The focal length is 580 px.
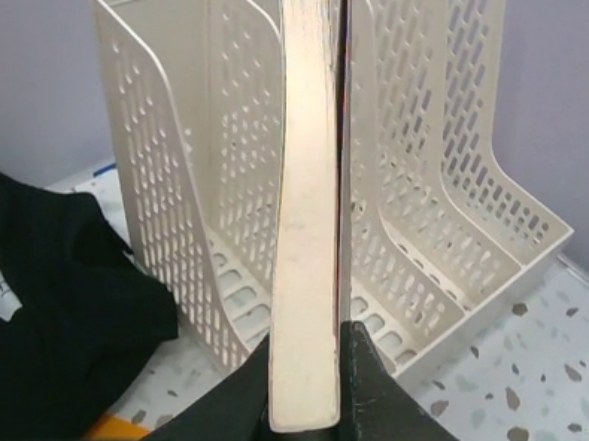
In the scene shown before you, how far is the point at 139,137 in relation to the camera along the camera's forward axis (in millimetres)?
411

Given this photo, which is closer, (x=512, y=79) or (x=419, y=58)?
(x=419, y=58)

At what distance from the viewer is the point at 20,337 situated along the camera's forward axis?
1.530ft

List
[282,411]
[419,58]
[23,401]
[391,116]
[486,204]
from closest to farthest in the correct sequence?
[282,411]
[23,401]
[419,58]
[391,116]
[486,204]

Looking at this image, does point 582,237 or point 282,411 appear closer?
point 282,411

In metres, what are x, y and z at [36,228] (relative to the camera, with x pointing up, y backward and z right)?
(-0.008, -0.539, -0.227)

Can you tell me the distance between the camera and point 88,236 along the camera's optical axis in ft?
1.764

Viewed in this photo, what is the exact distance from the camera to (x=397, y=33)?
1.661 feet

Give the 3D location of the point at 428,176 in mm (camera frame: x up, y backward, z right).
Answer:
(43, -557, 131)

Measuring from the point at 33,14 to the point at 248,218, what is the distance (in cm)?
24.9

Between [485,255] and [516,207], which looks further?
[516,207]

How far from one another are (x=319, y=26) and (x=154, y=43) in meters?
0.325

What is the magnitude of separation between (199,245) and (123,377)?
14.1cm

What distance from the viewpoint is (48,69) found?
561 millimetres

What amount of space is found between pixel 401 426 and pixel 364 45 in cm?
37.8

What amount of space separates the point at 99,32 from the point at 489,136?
1.223 ft

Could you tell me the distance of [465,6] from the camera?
52.8cm

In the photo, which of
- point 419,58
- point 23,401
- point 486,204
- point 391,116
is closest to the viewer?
point 23,401

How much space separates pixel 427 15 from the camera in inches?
18.62

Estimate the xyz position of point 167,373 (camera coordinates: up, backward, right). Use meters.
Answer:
(-0.129, -0.499, -0.106)

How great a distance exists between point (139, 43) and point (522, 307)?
0.444 metres

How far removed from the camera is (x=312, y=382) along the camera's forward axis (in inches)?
3.06

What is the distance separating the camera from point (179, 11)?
406mm
